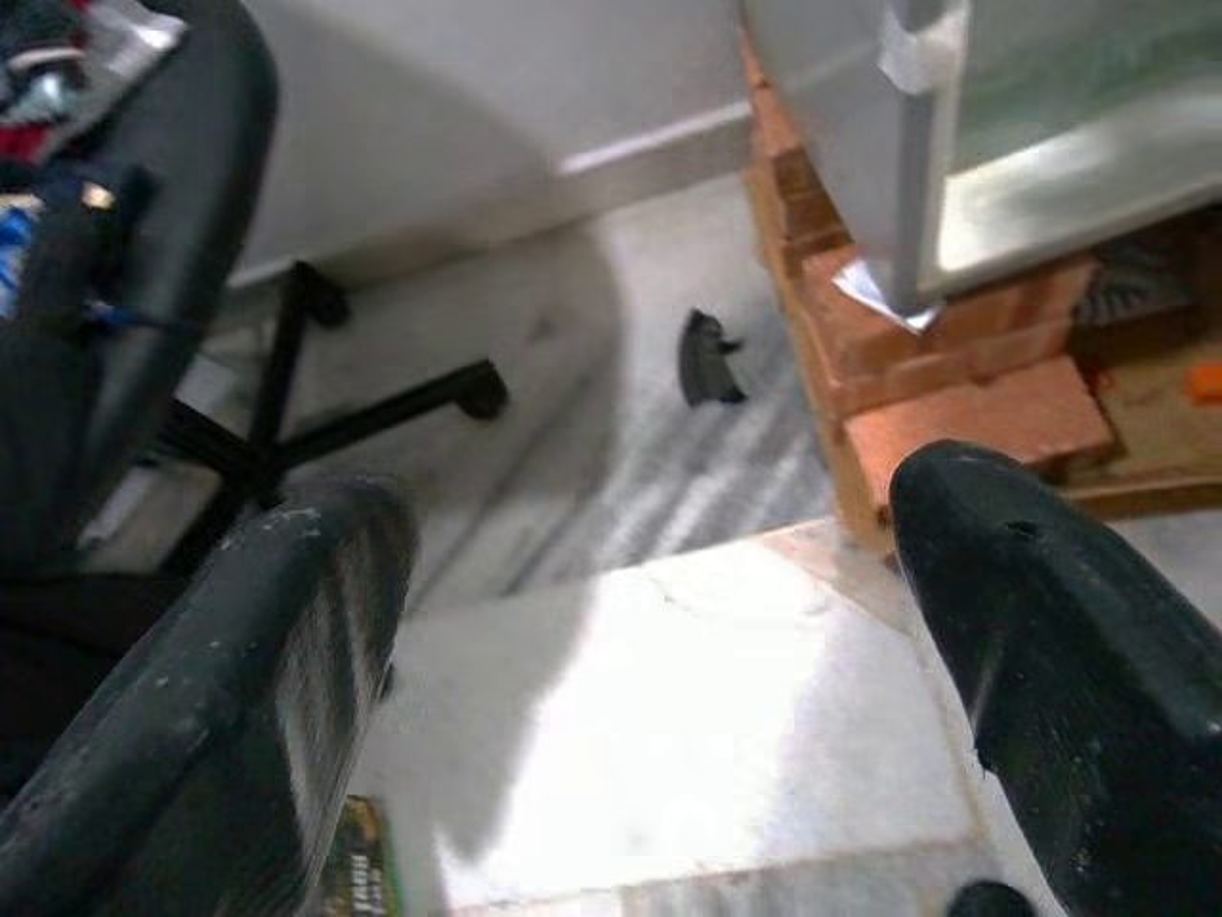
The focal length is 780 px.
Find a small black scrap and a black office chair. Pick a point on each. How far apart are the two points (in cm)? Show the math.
Small black scrap: pixel (711, 360), depth ≈ 89.3 cm
Black office chair: pixel (172, 304), depth ≈ 46.9 cm
Difference across the image ≈ 38.1 cm
Depth difference = 89.3 - 46.9 = 42.4 cm
Distance = √(difference across the image² + depth difference²) = √(38.1² + 42.4²) = 57.0 cm
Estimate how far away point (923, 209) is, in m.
0.502
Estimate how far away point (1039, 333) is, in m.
0.665
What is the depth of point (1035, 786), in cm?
7.2
